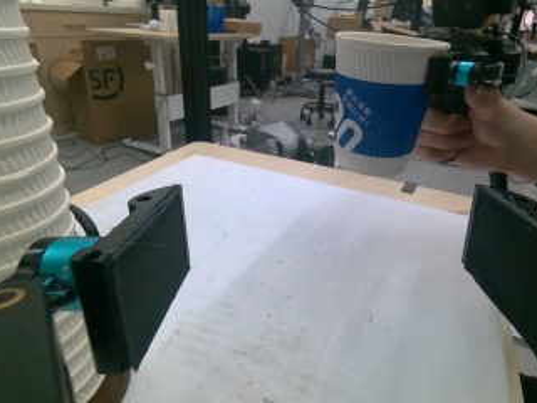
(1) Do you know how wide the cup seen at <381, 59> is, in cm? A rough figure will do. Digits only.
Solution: 6
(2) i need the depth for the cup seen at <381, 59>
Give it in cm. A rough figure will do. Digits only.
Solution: 22
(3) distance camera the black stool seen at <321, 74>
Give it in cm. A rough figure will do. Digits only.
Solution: 308
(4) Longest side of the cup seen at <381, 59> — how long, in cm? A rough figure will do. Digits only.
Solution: 10
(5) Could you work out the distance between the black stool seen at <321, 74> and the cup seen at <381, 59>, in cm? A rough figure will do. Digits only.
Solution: 303
